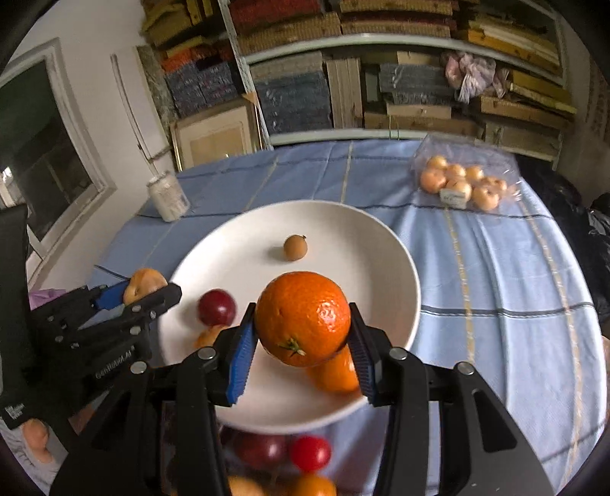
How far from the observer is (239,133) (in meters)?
1.181

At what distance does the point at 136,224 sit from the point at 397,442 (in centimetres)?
59.1

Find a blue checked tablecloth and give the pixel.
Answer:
[496, 286]

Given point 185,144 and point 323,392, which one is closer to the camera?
point 323,392

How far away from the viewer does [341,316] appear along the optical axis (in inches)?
3.93

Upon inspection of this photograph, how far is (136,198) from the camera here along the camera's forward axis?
1191 millimetres

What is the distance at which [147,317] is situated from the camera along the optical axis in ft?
0.411

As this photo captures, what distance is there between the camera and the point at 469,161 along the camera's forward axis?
282 mm

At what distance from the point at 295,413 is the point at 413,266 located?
15.9 centimetres

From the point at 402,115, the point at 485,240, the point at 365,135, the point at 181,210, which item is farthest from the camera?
the point at 365,135

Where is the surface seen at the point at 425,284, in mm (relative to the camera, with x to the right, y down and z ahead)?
(129, 35, 219)

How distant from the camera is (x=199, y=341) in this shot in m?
0.179

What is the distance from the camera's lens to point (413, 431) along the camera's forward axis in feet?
0.136

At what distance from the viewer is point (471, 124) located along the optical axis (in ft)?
2.804

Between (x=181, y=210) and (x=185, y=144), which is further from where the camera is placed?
(x=185, y=144)

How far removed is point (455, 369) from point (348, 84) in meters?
1.305

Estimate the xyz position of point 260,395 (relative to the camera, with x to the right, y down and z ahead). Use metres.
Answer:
(-0.034, 0.121, 0.169)

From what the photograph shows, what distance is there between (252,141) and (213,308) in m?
1.222
